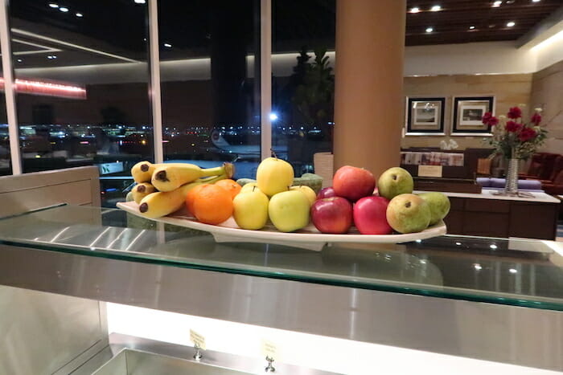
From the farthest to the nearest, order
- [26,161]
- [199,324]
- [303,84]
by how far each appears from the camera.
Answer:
[303,84], [26,161], [199,324]

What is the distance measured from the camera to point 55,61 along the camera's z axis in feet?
10.6

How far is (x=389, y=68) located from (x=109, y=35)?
8.21 feet

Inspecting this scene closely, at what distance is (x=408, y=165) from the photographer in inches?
155

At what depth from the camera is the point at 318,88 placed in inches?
171

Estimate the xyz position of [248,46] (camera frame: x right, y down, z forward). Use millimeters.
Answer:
(-385, -1664, 4812)

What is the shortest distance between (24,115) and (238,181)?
8.44ft

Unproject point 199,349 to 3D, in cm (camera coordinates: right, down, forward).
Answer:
(-23, 45, 112)

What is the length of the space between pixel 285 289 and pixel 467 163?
366 cm

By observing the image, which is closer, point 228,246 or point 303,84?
point 228,246

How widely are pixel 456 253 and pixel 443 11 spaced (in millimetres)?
6299

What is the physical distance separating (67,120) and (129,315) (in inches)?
108

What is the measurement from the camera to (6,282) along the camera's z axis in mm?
805

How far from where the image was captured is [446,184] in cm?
386

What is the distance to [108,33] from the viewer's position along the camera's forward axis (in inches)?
144

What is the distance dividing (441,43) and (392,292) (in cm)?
892

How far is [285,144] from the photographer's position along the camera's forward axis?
17.3ft

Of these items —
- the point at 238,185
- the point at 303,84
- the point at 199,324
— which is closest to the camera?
the point at 238,185

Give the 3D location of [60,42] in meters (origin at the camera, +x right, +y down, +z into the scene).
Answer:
(-1.81, -1.19, 3.34)

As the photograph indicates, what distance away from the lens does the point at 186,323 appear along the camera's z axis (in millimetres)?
1174

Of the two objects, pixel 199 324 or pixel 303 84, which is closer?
pixel 199 324

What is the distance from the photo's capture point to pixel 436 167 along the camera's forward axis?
3.84 meters
